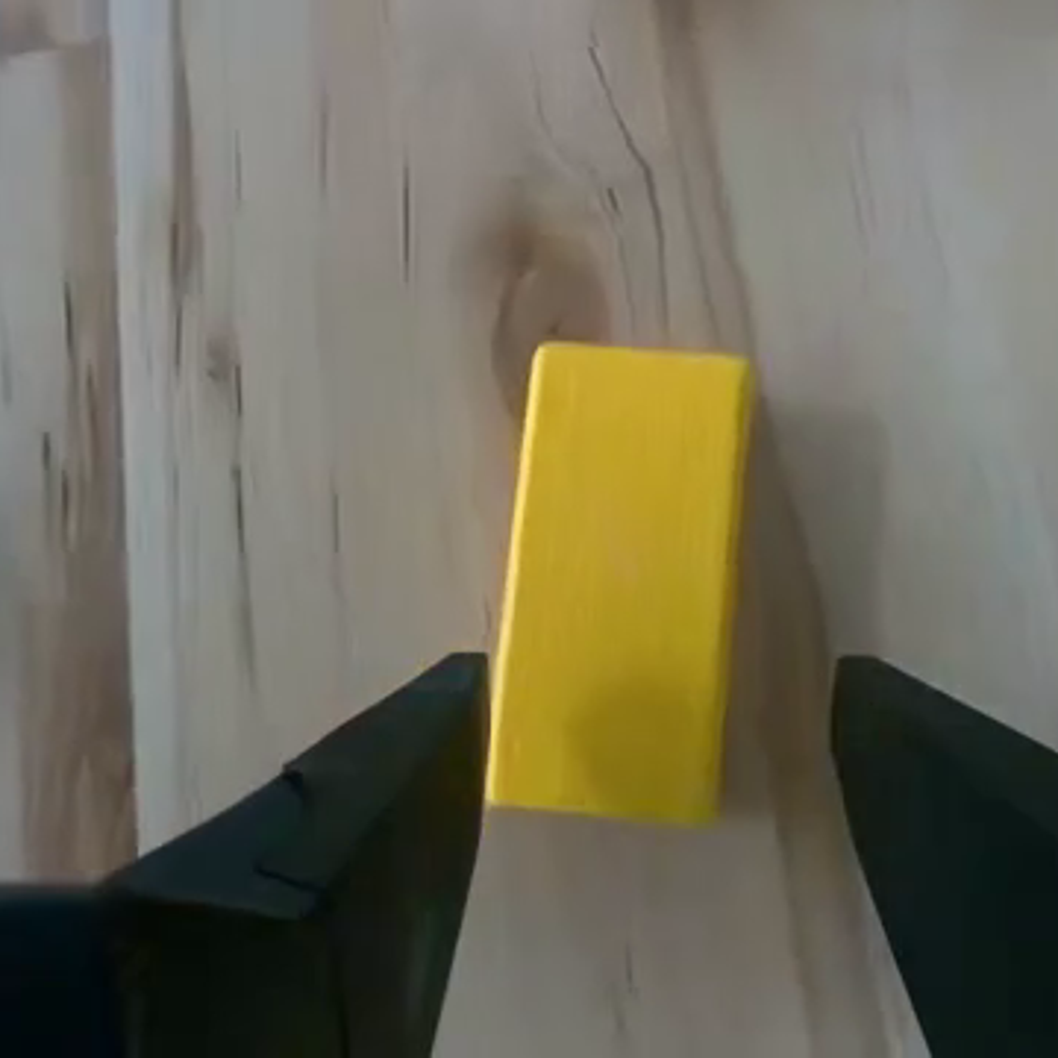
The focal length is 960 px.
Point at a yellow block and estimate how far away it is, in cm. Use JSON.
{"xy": [615, 583], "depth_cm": 11.6}
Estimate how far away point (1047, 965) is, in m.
0.068
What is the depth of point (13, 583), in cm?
14.0
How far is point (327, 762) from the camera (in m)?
0.077
